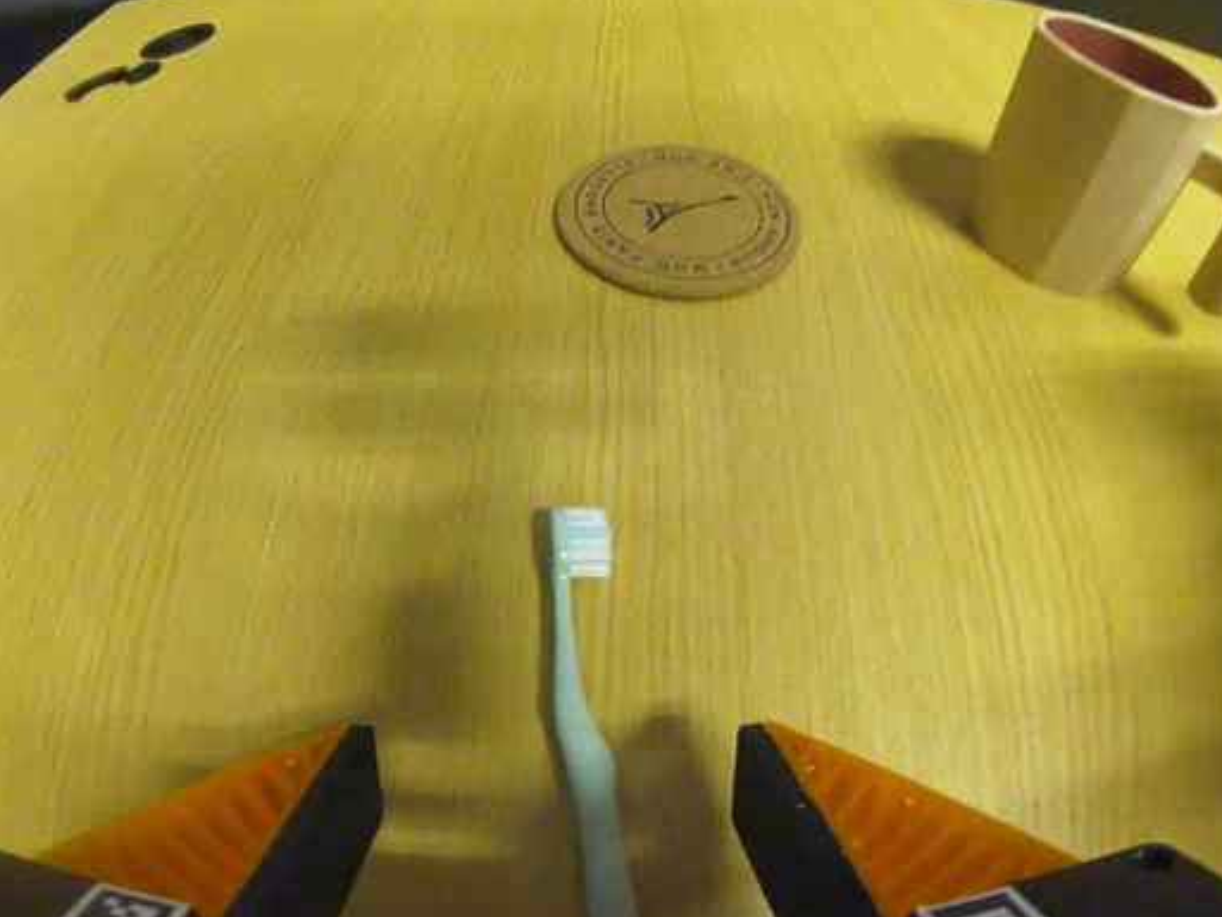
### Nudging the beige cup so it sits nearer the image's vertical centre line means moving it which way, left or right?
Left.

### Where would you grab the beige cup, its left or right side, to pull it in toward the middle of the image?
Left.

